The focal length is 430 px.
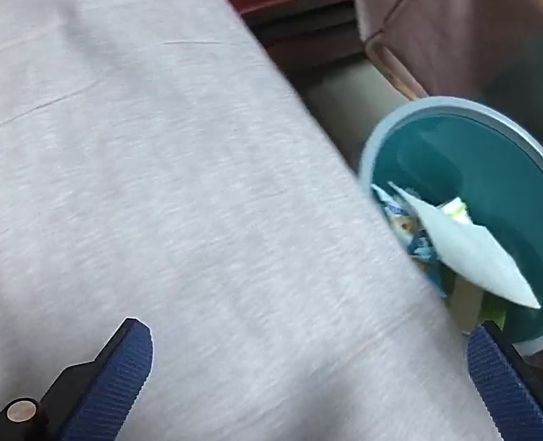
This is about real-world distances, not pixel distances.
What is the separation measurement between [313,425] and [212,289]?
0.071m

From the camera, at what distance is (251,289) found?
18.1 centimetres

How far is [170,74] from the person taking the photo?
8.87 inches

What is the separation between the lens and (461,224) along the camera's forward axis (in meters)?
0.400

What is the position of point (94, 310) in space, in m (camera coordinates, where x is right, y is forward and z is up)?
(-0.074, 0.163, -0.037)

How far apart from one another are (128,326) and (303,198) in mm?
120

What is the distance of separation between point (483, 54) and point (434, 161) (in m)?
0.129

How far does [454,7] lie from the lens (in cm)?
37.7

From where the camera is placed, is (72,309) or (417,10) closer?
(72,309)

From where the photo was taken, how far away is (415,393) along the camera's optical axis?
17.2 cm

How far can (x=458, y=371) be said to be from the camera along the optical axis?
180mm

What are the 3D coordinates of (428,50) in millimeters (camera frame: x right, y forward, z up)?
(170, 418, 188)

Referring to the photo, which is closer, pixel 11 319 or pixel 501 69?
pixel 11 319

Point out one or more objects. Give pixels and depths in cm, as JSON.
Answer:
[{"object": "table cloth", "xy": [110, 179], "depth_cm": 19.1}]

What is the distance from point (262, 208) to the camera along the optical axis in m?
0.200

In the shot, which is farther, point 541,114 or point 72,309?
point 541,114

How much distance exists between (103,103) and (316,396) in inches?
6.99

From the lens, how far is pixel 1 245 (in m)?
0.166
